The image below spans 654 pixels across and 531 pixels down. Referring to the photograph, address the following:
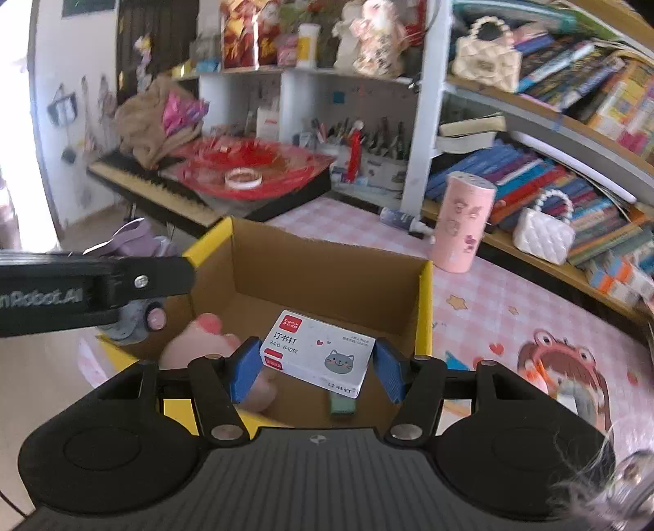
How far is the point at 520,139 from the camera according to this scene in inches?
17.45

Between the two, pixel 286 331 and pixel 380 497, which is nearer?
pixel 380 497

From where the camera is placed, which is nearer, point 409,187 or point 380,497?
point 380,497

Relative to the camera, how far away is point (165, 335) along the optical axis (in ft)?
0.876

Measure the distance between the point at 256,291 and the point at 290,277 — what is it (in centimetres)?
6.2

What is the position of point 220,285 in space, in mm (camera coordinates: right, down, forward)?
(-116, 18, 363)

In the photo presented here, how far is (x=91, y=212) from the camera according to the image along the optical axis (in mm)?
1988

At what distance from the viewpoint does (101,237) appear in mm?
1842

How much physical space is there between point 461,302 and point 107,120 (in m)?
2.566

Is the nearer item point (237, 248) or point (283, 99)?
point (237, 248)

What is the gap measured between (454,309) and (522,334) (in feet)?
0.405

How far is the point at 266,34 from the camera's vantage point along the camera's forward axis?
65.7 cm

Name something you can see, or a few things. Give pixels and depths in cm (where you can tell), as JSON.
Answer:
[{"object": "white quilted bag", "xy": [541, 233], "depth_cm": 46.9}, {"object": "cardboard box", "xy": [327, 269], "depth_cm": 34.4}, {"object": "toy truck", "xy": [139, 319]}, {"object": "pink cylinder", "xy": [464, 222], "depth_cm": 44.4}, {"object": "pink soft toy", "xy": [209, 347]}]

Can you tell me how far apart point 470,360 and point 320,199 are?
1.631 ft

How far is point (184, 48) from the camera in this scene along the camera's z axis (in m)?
1.140

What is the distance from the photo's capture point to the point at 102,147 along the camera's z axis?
1817mm

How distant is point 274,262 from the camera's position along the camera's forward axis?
363 mm

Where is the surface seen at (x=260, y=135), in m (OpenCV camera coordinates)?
(-0.167, -0.416, 0.864)
